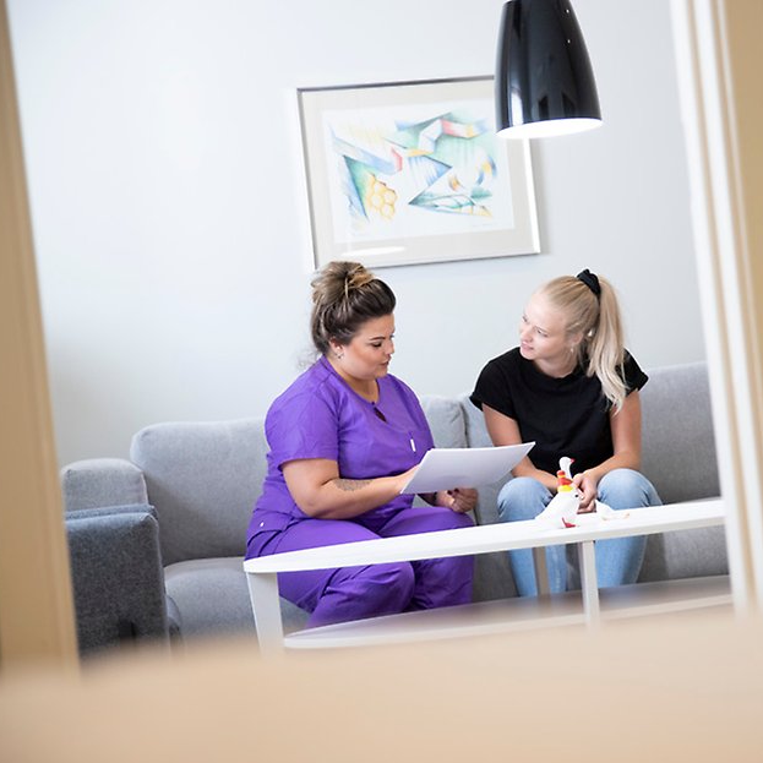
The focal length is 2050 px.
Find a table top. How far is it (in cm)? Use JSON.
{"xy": [490, 539], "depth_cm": 427.9}
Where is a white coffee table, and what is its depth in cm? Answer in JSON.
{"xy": [479, 546], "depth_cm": 420.9}
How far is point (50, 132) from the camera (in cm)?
557.8
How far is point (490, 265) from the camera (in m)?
5.773
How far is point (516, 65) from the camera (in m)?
4.680
